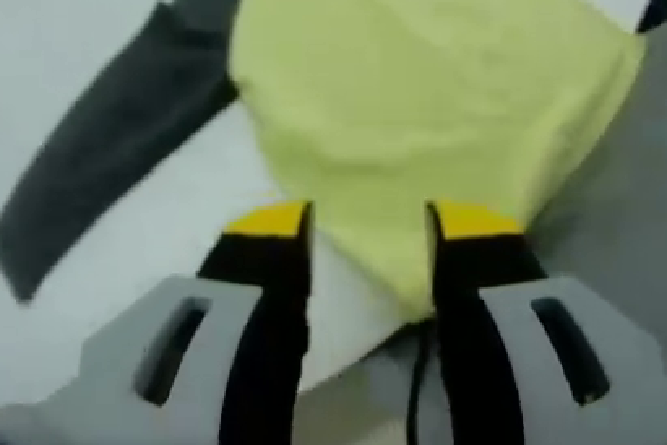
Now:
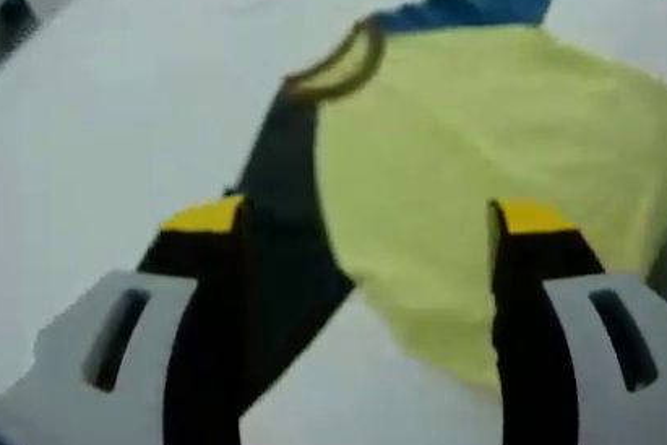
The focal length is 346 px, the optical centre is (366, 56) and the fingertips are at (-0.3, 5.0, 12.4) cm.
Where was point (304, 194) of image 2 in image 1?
[221, 13]
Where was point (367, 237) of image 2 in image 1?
[268, 60]
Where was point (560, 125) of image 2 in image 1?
[489, 18]
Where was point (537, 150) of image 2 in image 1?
[459, 31]
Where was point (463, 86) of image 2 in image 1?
out of view
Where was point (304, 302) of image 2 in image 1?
[188, 105]
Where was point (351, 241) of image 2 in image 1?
[250, 58]
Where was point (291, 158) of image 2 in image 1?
out of view
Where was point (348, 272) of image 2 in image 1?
[236, 81]
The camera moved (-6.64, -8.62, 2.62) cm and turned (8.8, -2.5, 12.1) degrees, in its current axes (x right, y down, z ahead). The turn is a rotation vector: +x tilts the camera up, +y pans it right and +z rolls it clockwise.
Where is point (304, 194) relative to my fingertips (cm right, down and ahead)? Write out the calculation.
Same point in image 1: (221, 13)
Lens distortion: too large to triangulate
Depth ≈ 28.4 cm
Right of the camera ≈ -5.5 cm
Down from the camera ≈ 12.1 cm
Offset = (right, down, depth) - fingertips = (-5.5, 12.1, 28.4) - (-0.3, 5.0, 12.4) = (-5.2, 7.1, 16.0) cm
Is that point where the fingertips would close? no
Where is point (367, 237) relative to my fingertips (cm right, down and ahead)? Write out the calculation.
Same point in image 1: (268, 60)
Lens distortion: too large to triangulate
Depth ≈ 24.8 cm
Right of the camera ≈ 0.1 cm
Down from the camera ≈ 14.4 cm
Offset = (right, down, depth) - fingertips = (0.1, 14.4, 24.8) - (-0.3, 5.0, 12.4) = (0.4, 9.4, 12.4) cm
Is that point where the fingertips would close? no
